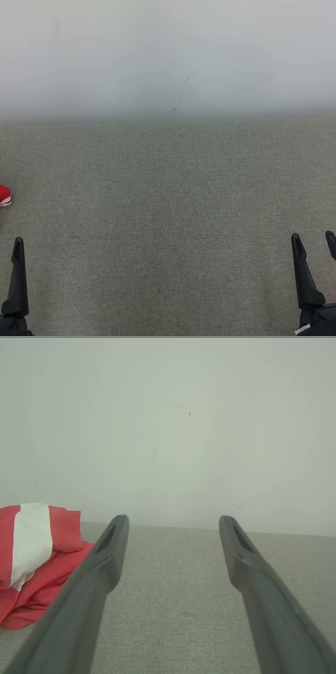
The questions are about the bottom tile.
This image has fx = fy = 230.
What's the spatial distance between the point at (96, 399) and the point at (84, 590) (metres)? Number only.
0.588
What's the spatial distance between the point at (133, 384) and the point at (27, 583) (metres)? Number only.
0.494
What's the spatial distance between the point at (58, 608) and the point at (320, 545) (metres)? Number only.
0.545
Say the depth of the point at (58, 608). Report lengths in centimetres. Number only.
6.3
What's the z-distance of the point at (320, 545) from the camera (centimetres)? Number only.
47.8
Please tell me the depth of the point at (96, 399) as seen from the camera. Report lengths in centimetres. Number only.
55.7
